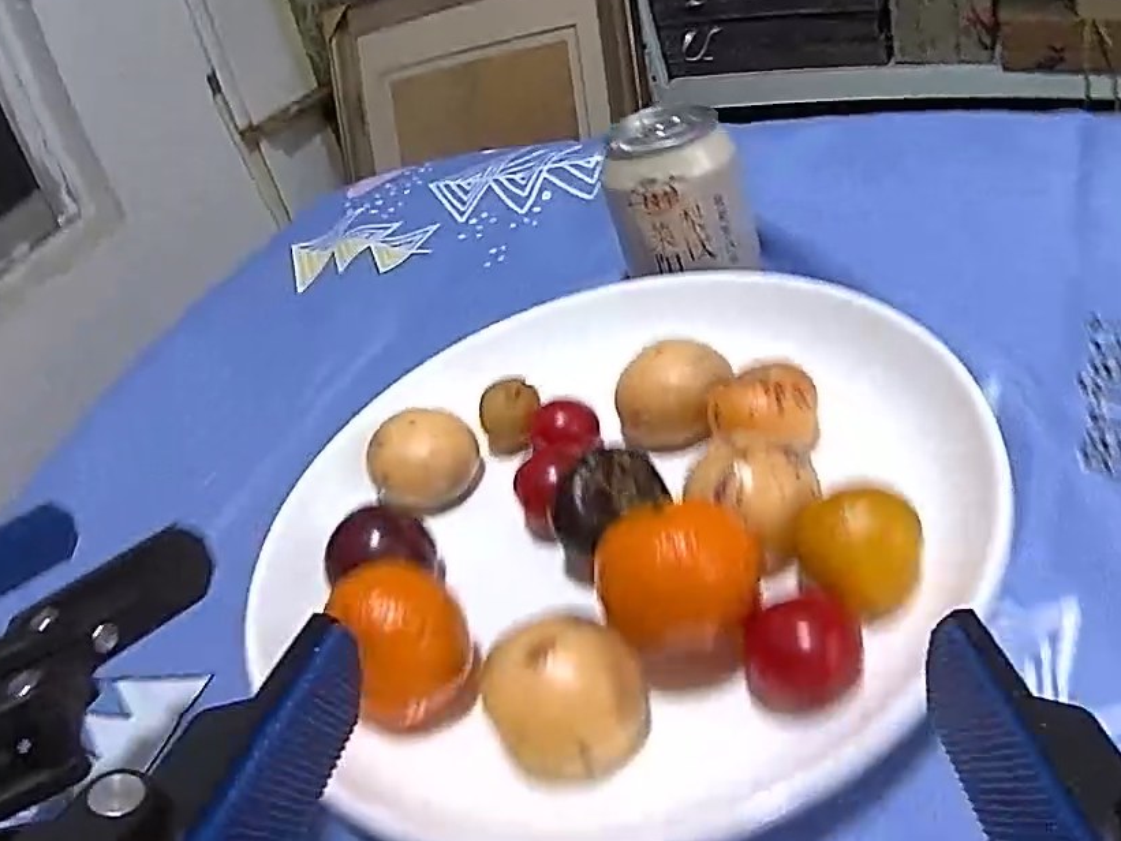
Is the red tomato @ column 796, row 647 narrow enough to go between the gripper's fingers at their full opening of 63 mm? True or false? Answer: True.
When the small orange @ column 403, row 616 is moved to the white plate @ column 903, row 412, does it go right or left in the photo? Answer: right
Which way across the photo must the red tomato @ column 796, row 647 be dragged so that it reaches the small orange @ column 403, row 616? Answer right or left. Answer: left
Up or down in the image: which way must the small orange @ column 403, row 616 move to reach the white plate @ column 903, row 412? Answer: up
Down or up in the picture: which way must the white plate @ column 903, row 412 go to end up at the red tomato @ column 796, row 647? Answer: down
